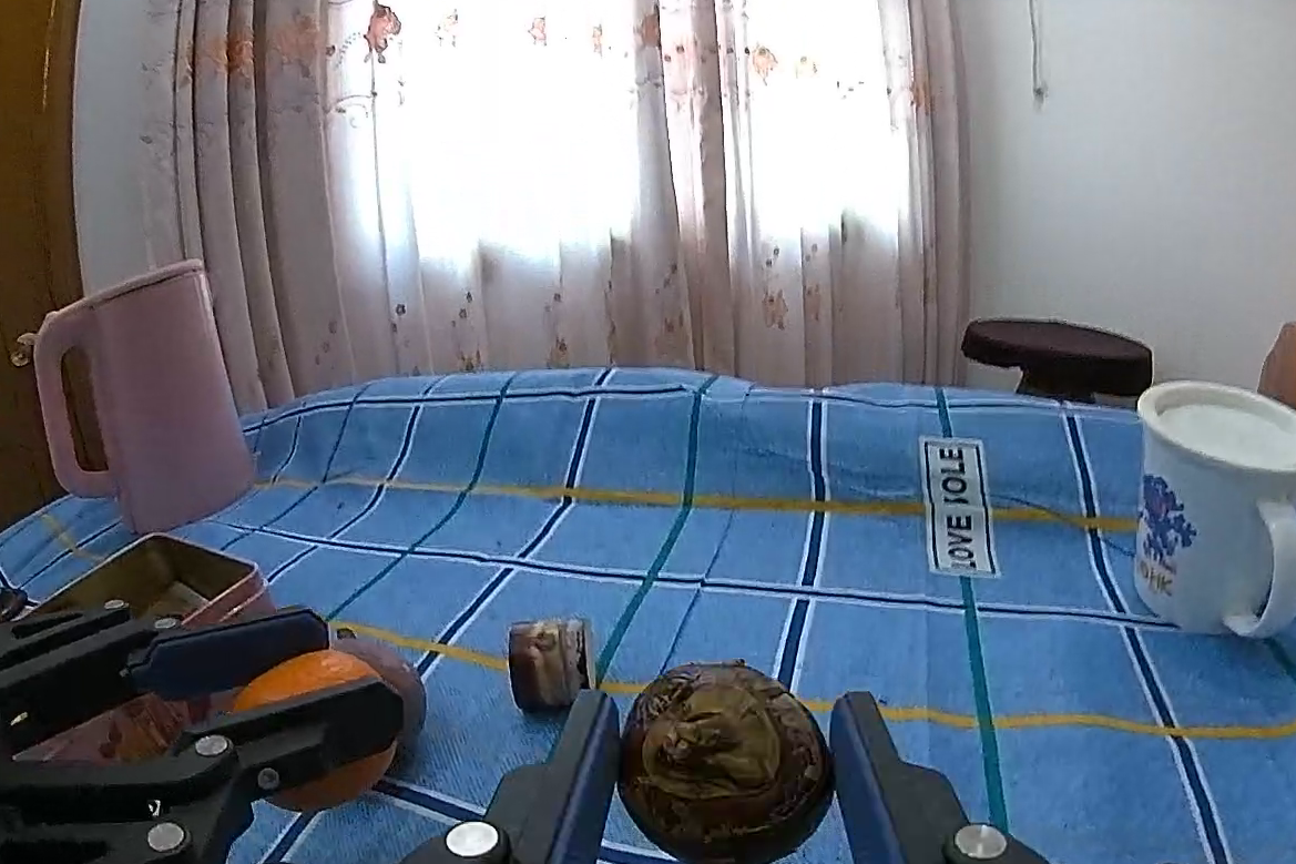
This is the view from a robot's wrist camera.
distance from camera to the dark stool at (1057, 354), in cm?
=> Its depth is about 173 cm.
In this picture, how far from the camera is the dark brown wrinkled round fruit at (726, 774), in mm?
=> Around 108 mm.
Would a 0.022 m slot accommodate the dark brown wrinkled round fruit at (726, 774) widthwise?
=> no
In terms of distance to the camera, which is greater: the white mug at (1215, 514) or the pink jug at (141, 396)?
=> Looks like the pink jug.
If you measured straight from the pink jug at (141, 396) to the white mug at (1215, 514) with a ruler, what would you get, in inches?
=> Best guess: 28 in.
